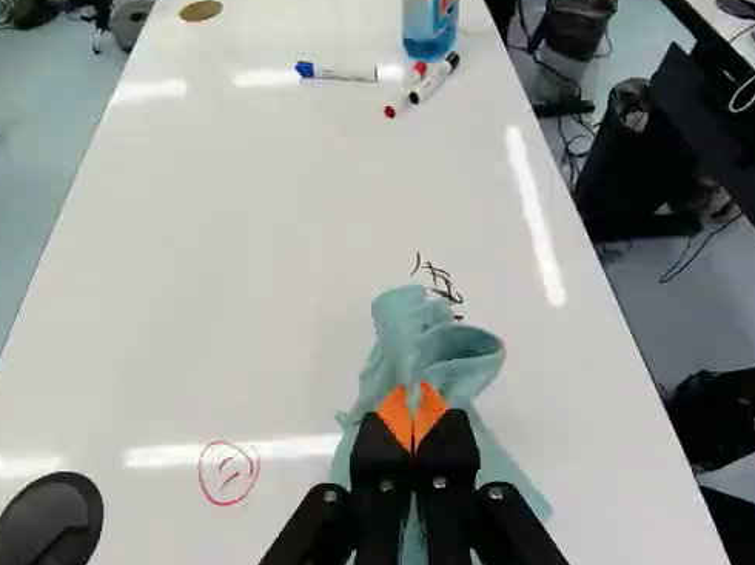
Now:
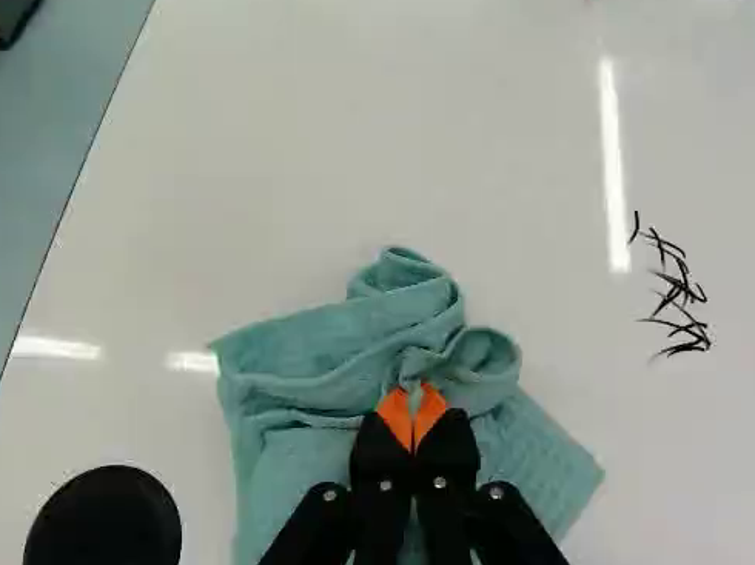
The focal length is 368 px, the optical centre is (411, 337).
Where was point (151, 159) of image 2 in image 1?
[83, 264]
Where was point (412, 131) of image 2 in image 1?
[268, 222]
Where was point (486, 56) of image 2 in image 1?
[319, 167]
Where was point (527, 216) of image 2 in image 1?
[346, 265]
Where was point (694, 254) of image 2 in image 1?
[456, 274]
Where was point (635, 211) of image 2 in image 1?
[417, 252]
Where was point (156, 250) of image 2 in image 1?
[86, 324]
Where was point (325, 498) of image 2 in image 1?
on the gripper
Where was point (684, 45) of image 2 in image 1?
[453, 142]
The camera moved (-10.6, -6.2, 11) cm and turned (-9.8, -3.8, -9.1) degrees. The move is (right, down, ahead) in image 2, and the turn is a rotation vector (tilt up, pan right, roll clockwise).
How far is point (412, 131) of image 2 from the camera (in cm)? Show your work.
Match in image 1: (268, 222)
Lens distortion: small
Corrected for the turn = (268, 222) rotated by (9.8, 3.8, 9.1) degrees = (312, 131)
Parallax in x = 312 − 412 = -100 px
Pixels from centre = 312 − 411 = -99 px
Depth = (focal length × move right − pixels from centre × move ahead) ÷ parallax = (368 × (-10.6) − (-99) × 11) ÷ (-100) = (-3900.8 − (-1089)) ÷ (-100) = -2811.8 ÷ (-100) = 28.1 cm
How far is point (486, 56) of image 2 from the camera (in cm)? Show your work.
Match in image 1: (319, 167)
Lens distortion: small
Corrected for the turn = (319, 167) rotated by (9.8, 3.8, 9.1) degrees = (372, 74)
Parallax in x = 372 − 486 = -114 px
Pixels from centre = 372 − 411 = -39 px
Depth = (focal length × move right − pixels from centre × move ahead) ÷ parallax = (368 × (-10.6) − (-39) × 11) ÷ (-114) = (-3900.8 − (-429)) ÷ (-114) = -3471.8 ÷ (-114) = 30.5 cm
